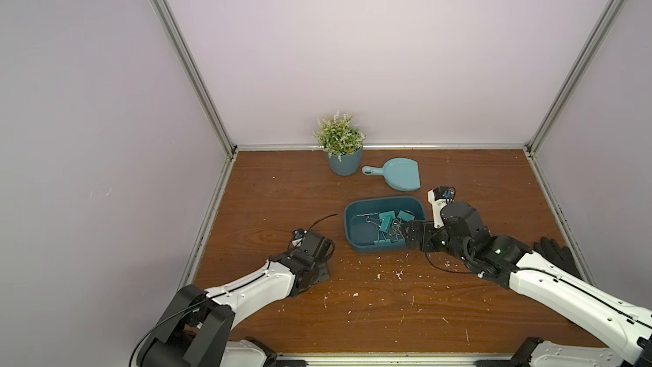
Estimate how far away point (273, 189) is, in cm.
112.2
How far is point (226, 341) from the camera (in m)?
0.46
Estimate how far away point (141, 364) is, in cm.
43.6
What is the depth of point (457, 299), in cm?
86.6
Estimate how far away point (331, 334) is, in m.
0.82
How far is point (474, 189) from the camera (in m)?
1.12
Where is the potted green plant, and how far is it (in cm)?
(338, 135), 102.9 cm
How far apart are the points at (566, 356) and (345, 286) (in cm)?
52.0
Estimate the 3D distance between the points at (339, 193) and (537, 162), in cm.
78.7
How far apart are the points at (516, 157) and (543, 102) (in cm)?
21.5
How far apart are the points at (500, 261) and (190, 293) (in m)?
0.49
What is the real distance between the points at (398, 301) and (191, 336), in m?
0.53
